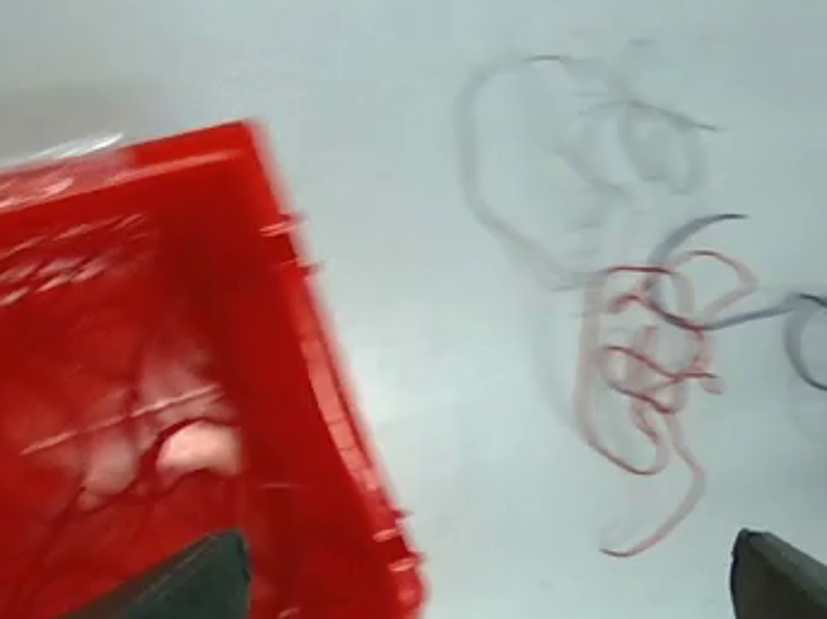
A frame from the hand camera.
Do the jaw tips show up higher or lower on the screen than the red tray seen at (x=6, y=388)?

lower

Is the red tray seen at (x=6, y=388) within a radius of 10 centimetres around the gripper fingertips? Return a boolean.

false

